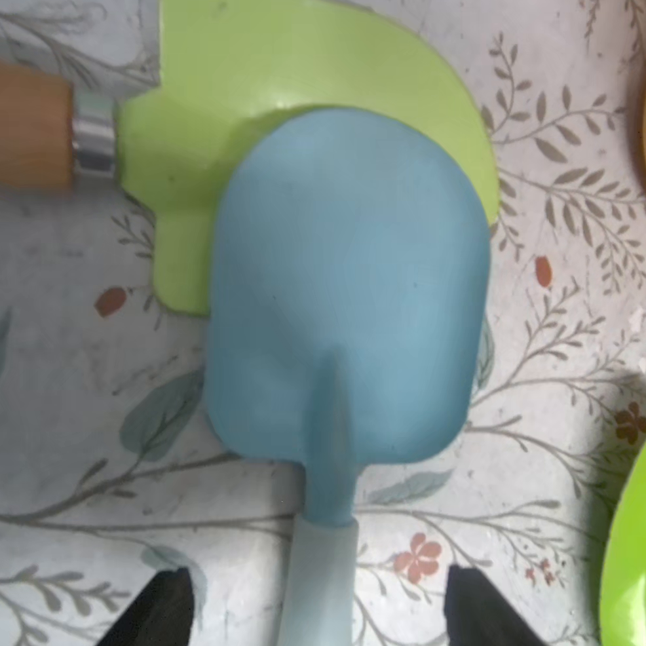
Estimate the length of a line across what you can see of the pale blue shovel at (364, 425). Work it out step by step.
Real span ≈ 6.8 cm
Edges: (209, 415), (457, 432)
Span in pixels = √((457 − 209)² + (432 − 415)²) = 249 px
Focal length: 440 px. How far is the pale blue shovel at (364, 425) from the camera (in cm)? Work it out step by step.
Depth = focal length × real span / span in pixels = 440 × 6.8 / 249 = 12.0 cm
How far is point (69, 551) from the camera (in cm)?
11.3
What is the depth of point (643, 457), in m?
0.133
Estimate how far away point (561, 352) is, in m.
0.143
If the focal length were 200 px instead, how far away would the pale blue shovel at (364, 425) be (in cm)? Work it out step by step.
Depth = focal length × real span / span in pixels = 200 × 6.8 / 249 = 5.5 cm
